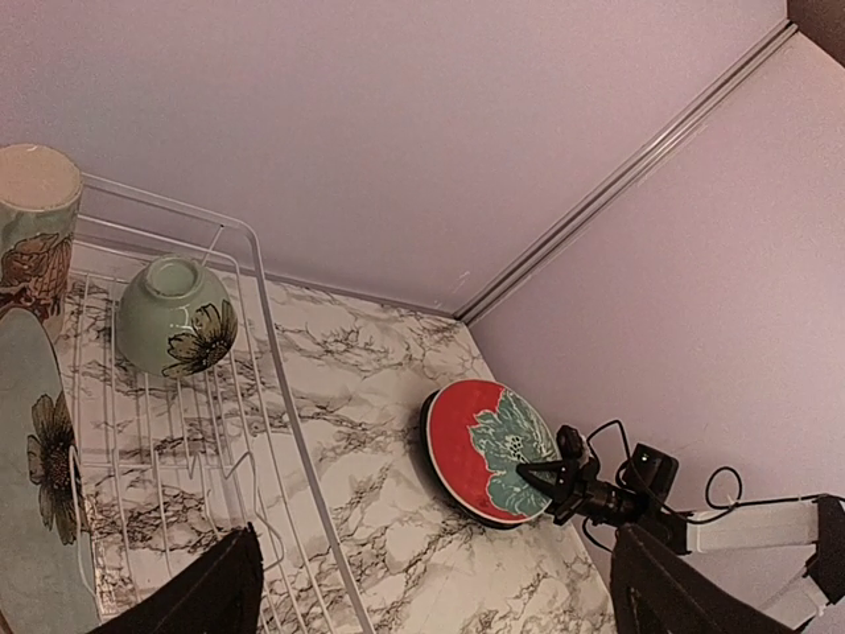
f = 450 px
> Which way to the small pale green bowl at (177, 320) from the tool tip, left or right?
left
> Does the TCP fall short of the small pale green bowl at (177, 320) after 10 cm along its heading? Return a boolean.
true
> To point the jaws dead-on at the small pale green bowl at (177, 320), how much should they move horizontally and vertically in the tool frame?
left by 20.6 cm, down by 4.2 cm
